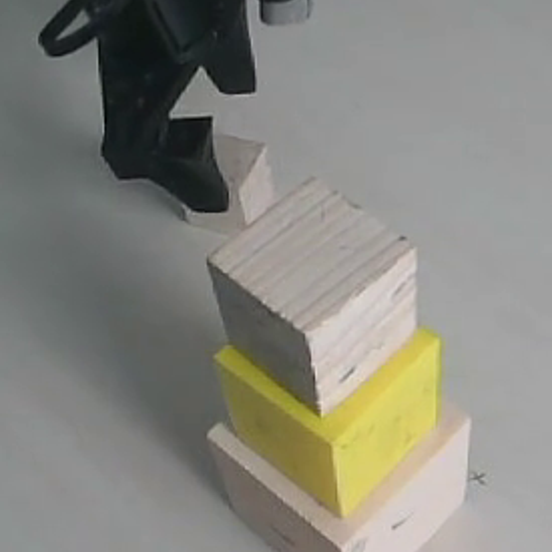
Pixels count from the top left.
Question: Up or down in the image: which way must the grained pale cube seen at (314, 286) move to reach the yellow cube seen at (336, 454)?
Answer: down

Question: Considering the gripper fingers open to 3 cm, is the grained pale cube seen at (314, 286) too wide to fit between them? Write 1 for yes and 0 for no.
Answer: 1

